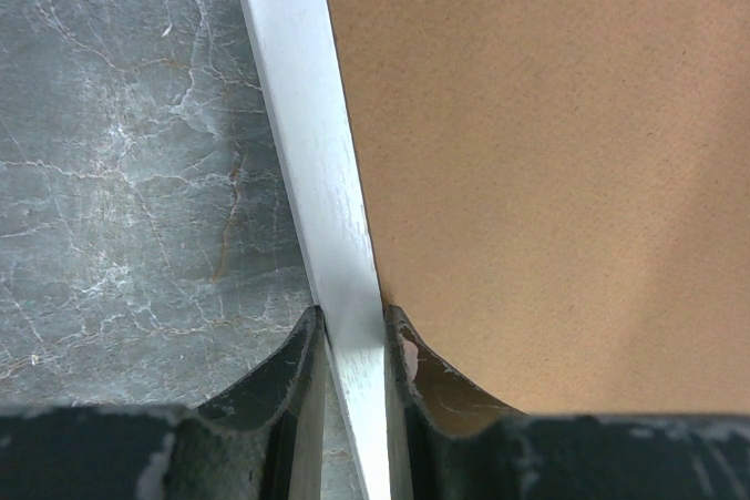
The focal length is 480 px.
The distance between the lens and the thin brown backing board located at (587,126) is 14.9cm.
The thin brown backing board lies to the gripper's right.
